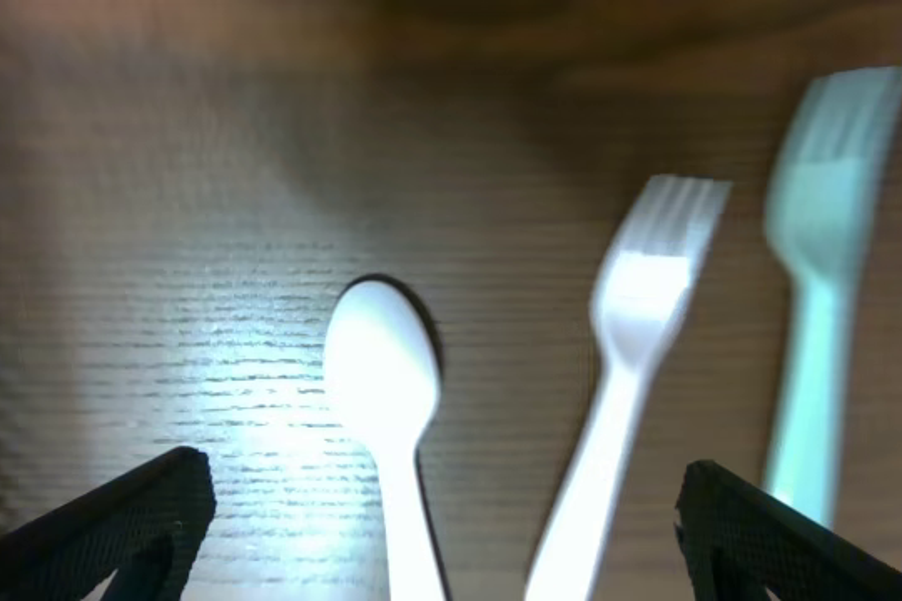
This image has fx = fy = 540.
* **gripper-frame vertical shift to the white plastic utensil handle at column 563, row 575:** down by 9.9 centimetres
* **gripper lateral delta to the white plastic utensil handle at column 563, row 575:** right by 4.3 centimetres
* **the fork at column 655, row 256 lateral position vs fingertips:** right by 6.2 centimetres
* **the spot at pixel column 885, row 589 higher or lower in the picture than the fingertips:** lower
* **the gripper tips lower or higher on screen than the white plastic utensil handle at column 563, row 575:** higher
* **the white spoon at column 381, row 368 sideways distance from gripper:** left by 1.8 centimetres
